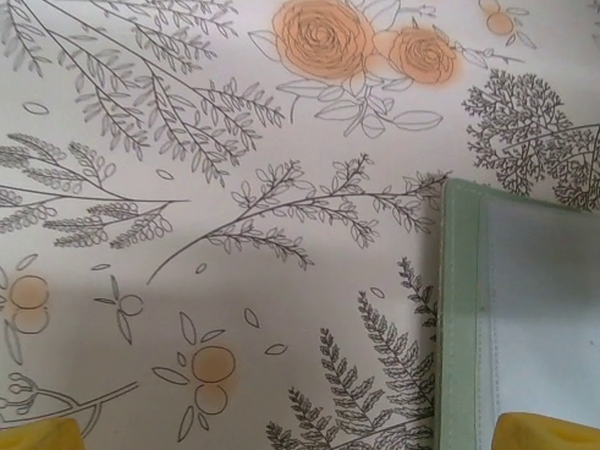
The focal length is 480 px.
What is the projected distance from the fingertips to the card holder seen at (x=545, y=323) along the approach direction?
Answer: roughly 6.7 centimetres
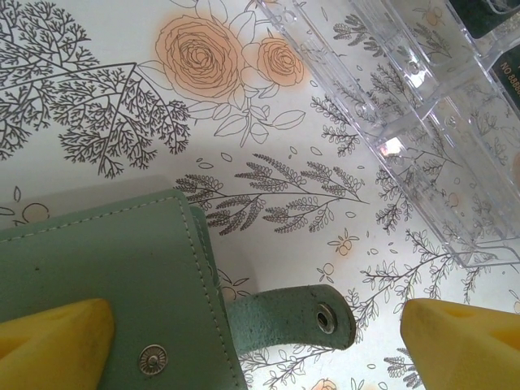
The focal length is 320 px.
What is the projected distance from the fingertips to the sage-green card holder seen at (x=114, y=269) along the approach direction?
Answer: roughly 0.8 centimetres
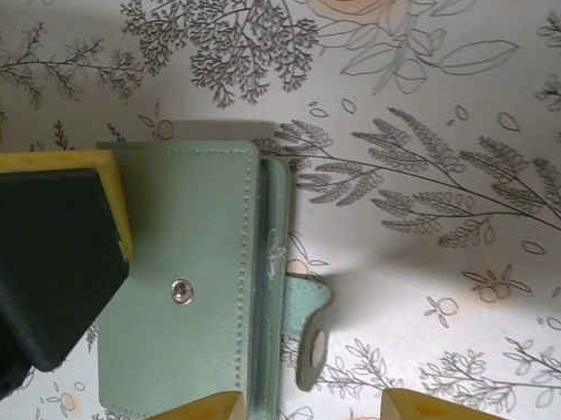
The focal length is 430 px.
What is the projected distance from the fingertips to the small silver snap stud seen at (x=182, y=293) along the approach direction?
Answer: roughly 6.0 centimetres
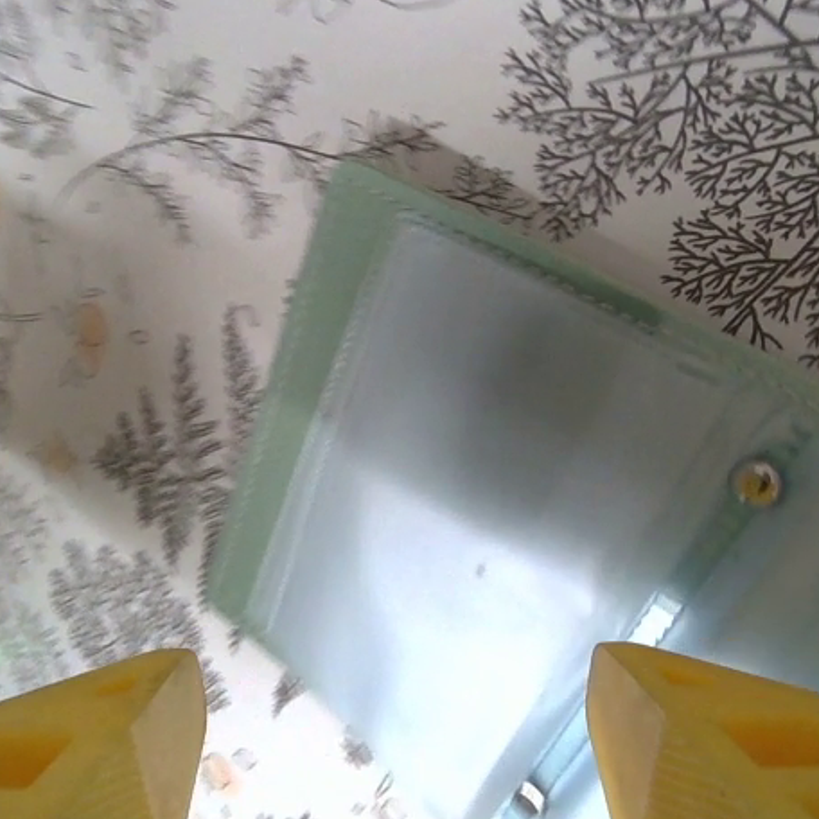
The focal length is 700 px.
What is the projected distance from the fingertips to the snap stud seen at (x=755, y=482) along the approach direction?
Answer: roughly 1.8 centimetres
